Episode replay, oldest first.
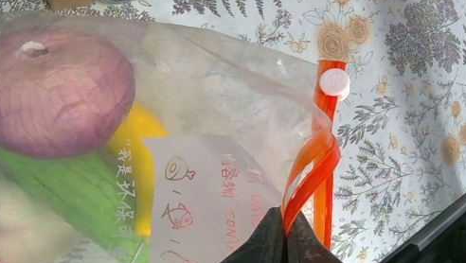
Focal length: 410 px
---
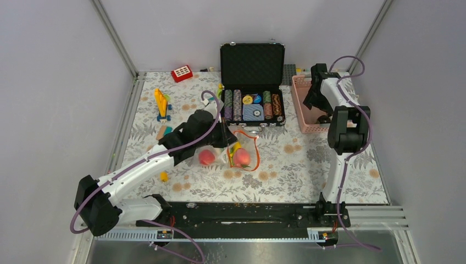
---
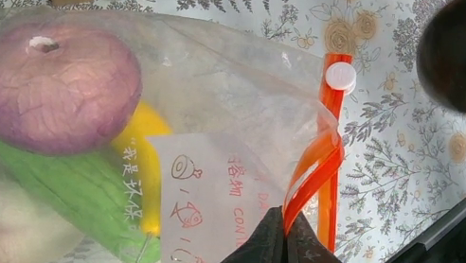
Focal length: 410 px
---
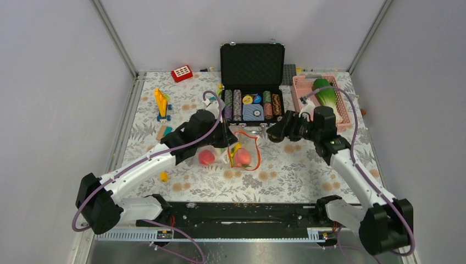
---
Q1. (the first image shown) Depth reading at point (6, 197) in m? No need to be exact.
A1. Point (6, 197) sits about 0.24 m away.

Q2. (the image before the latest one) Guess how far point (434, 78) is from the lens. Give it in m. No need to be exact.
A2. Close to 0.19 m.

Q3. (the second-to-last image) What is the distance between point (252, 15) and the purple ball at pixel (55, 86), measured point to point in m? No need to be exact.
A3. Around 0.19 m, point to point.

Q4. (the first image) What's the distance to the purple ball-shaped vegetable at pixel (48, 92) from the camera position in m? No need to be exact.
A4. It's 0.21 m away.

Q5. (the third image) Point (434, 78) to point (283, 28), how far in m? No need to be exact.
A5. It's about 0.20 m.

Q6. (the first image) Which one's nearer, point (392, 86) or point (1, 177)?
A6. Point (1, 177) is in front.

